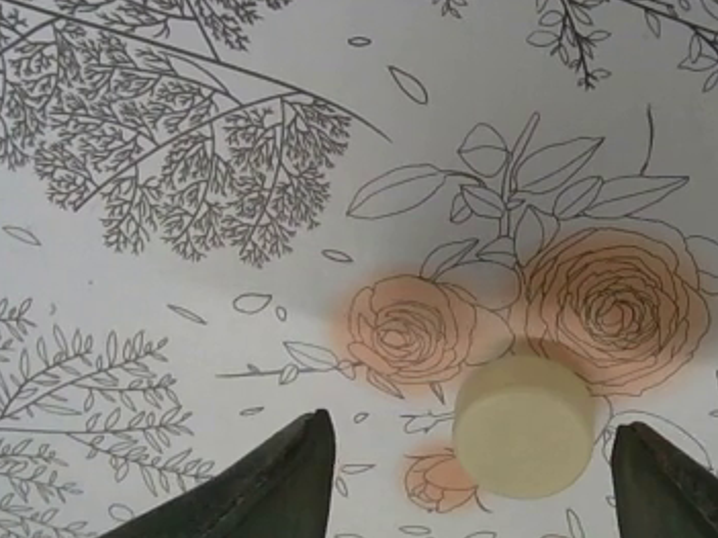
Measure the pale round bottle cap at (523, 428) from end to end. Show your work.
Real span ≈ 3.1 cm
Edge pixels: (523, 356), (523, 498)
Span in the image = 498 − 356 = 142 px
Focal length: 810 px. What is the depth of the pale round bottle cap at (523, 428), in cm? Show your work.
Distance from the camera = focal length × real span / span in the image = 810 × 3.1 / 142 = 17.7 cm
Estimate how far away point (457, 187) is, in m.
0.15
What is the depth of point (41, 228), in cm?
16.4
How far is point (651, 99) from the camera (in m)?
0.14
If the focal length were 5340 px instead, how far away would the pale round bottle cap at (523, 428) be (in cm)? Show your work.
Distance from the camera = focal length × real span / span in the image = 5340 × 3.1 / 142 = 116.6 cm
